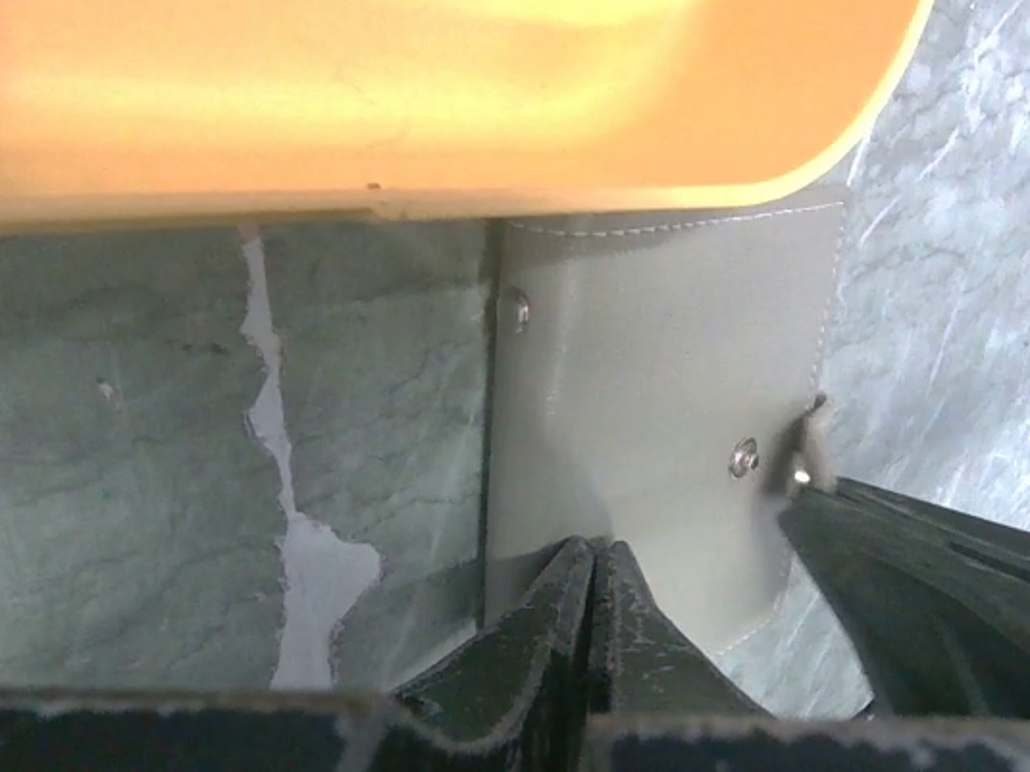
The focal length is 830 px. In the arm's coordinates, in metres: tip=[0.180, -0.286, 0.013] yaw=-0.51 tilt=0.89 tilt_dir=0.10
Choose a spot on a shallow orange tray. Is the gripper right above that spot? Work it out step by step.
Shallow orange tray: at (124, 106)
Spot straight below the gripper: (556, 533)
Offset right in the picture ≈ -0.059 m
Offset up in the picture ≈ 0.075 m
Picture right, in the arm's axes = (cos(yaw), sin(yaw)) = (cos(-0.51), sin(-0.51)) = (0.873, -0.488)
Picture up, in the arm's axes = (-sin(yaw), cos(yaw)) = (0.488, 0.873)
Move = offset right × picture right + offset up × picture up = -0.059 × (0.873, -0.488) + 0.075 × (0.488, 0.873) = (-0.015, 0.094) m
Target = tip + move = (0.180, -0.286) + (-0.015, 0.094) = (0.165, -0.192) m
Distance to move = √((-0.015)² + 0.094²) = 0.095 m
Lined up (within 0.02 m)? 0.095 ≥ 0.02, so no
